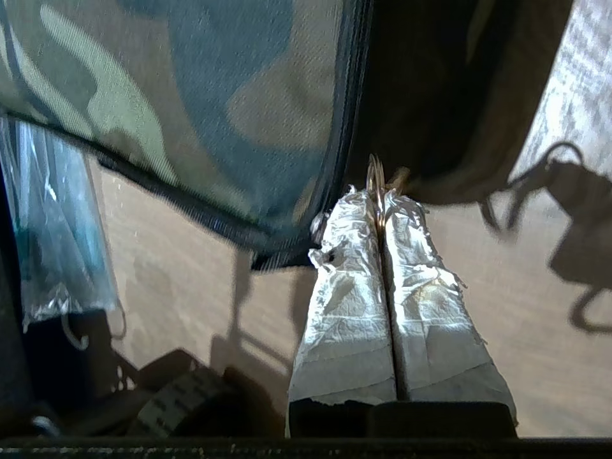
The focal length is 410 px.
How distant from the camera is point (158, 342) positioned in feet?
2.10

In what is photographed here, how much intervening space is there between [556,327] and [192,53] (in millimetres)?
267

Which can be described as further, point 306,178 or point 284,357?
point 284,357

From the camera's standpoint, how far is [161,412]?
1.483 feet

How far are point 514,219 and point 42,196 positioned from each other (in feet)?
2.08

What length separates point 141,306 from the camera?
645mm

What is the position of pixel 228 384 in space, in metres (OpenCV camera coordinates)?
(-0.094, 0.190, 0.512)

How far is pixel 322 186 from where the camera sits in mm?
148

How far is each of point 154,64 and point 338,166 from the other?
0.316 feet

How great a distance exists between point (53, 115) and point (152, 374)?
0.53 metres

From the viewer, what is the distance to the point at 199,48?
0.16m

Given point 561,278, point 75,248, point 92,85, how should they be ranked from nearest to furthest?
1. point 92,85
2. point 561,278
3. point 75,248

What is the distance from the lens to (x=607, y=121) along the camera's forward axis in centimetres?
21.3

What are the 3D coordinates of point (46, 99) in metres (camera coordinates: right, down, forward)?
(-0.151, -0.076, 0.254)

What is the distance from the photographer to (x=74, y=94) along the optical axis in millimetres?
231

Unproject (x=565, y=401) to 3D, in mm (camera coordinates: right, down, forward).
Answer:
(179, 119, 266)

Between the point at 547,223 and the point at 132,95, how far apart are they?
245 millimetres

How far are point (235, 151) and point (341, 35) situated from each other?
6.6 centimetres

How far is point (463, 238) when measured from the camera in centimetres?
28.6

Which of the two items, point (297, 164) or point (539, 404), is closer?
point (297, 164)

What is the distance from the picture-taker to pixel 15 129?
597mm

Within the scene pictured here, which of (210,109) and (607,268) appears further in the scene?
(607,268)

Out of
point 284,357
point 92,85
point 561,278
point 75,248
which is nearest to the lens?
point 92,85
